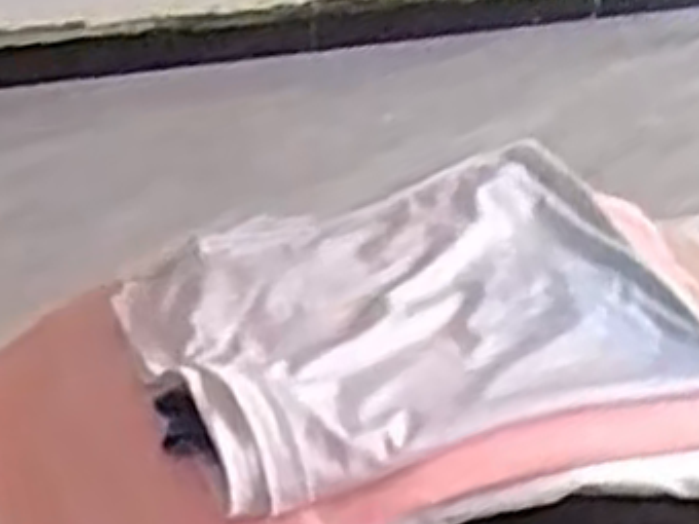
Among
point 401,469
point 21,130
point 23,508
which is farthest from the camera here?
point 21,130

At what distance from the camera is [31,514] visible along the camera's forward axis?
76.1 cm

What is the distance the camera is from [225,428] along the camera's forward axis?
670 mm

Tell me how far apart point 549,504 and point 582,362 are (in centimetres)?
8.4

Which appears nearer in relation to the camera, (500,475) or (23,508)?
(500,475)

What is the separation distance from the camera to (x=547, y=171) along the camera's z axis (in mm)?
895

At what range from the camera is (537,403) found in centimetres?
70.4

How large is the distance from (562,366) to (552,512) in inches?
3.14

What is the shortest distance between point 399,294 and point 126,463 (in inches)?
6.75

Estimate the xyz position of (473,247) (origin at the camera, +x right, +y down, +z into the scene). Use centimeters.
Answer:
(7.2, -0.8, 83.3)

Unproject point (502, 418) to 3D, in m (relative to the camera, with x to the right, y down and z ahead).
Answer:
(0.073, 0.075, 0.692)

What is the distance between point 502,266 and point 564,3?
1908mm

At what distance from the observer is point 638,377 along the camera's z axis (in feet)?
2.437

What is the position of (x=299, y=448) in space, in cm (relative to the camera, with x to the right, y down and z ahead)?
(-2.1, 8.3, 65.5)

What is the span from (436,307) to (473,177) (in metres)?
0.113

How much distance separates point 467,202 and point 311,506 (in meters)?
0.267

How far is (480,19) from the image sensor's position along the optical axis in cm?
258.9

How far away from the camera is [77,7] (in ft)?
8.119

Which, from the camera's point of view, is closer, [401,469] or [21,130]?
[401,469]

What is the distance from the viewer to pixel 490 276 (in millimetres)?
808

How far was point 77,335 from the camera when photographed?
0.834 metres

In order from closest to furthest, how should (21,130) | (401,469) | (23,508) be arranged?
(401,469)
(23,508)
(21,130)
